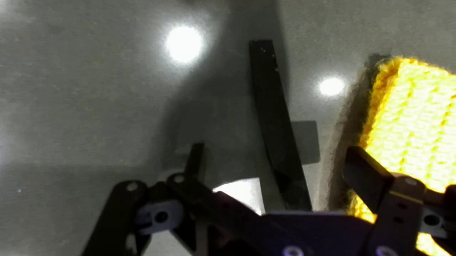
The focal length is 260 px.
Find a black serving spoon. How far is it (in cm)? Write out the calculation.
Location: (276, 122)
Opposite edges: (260, 130), (290, 123)
Apparent size = sqrt((290 - 260)^2 + (130 - 123)^2) = 31 px
Physical size ≈ 2.0 cm
Distance from the camera = focal length * physical size / apparent size = 260 * 2.0 / 31 = 16.8 cm
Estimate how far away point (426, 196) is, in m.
0.111
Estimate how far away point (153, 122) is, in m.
0.154
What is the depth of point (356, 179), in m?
0.148
